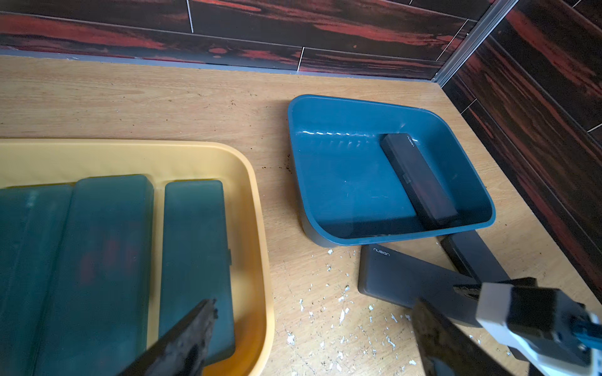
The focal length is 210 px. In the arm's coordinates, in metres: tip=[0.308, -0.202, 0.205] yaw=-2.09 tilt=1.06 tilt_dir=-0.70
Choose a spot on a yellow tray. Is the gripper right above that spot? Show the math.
Yellow tray: pixel (257, 207)
Spot straight below the gripper: (267, 321)
Error right in the picture ≈ -0.023 m
Error up in the picture ≈ 0.107 m
Picture right, in the arm's axes = (cos(yaw), sin(yaw)) = (cos(-2.09), sin(-2.09)) = (-0.496, -0.868)
Picture up, in the arm's axes = (-sin(yaw), cos(yaw)) = (0.868, -0.496)
Move = error right × picture right + error up × picture up = -0.023 × (-0.496, -0.868) + 0.107 × (0.868, -0.496) = (0.104, -0.033) m
Goal = tip + move = (0.308, -0.202) + (0.104, -0.033) = (0.412, -0.235) m
Distance to move = √(0.104² + (-0.033)²) = 0.109 m
Lined up (within 0.02 m)? 0.109 ≥ 0.02, so no
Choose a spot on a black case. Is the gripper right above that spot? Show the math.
Black case: pixel (420, 182)
Spot straight below the gripper: (267, 321)
Error right in the picture ≈ 0.274 m
Error up in the picture ≈ 0.219 m
Picture right, in the arm's axes = (cos(yaw), sin(yaw)) = (cos(-2.09), sin(-2.09)) = (-0.496, -0.868)
Picture up, in the arm's axes = (-sin(yaw), cos(yaw)) = (0.868, -0.496)
Move = error right × picture right + error up × picture up = 0.274 × (-0.496, -0.868) + 0.219 × (0.868, -0.496) = (0.054, -0.346) m
Goal = tip + move = (0.308, -0.202) + (0.054, -0.346) = (0.362, -0.548) m
Distance to move = √(0.054² + (-0.346)²) = 0.350 m
Lined up (within 0.02 m)? 0.350 ≥ 0.02, so no
